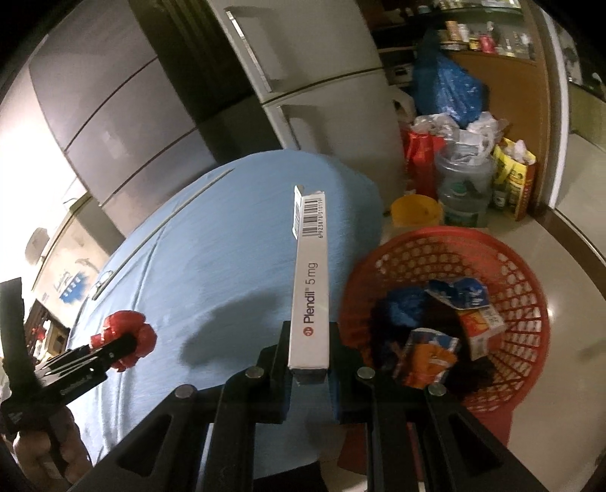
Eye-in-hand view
Prompt: How far away does the blue plastic bag at 443,87 sit from the point where this was shot? (in cm) Round it. Leave out the unit.
Response: 75

Prompt: Estimate the distance from the camera to the surface at 312,108. (in cm) Round it. Leave out the unit.
Response: 72

